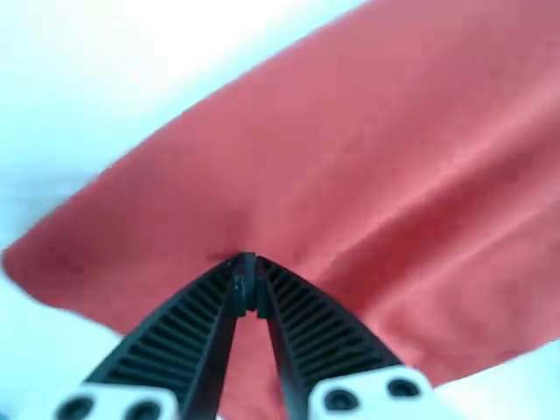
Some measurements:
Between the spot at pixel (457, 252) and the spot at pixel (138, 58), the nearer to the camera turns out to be the spot at pixel (138, 58).
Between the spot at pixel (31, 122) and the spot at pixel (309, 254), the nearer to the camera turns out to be the spot at pixel (31, 122).
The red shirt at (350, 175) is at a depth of 12.5cm.
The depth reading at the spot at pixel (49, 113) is 11.4cm.
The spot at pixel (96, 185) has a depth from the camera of 11.9cm.
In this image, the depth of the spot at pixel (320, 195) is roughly 12.7cm.
